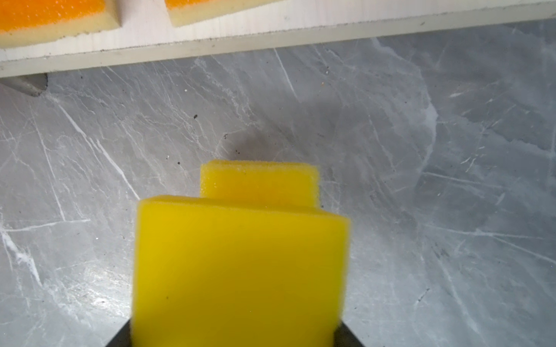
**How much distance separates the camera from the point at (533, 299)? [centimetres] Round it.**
About 24 cm.

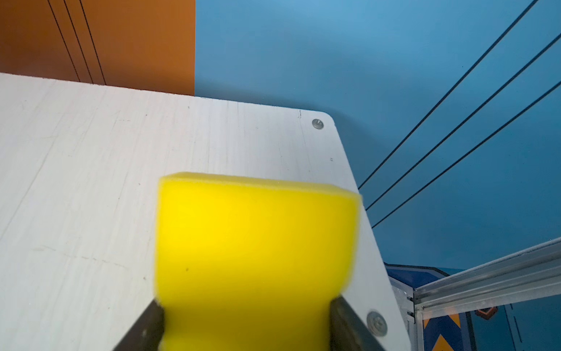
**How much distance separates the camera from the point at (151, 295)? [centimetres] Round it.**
About 13 cm.

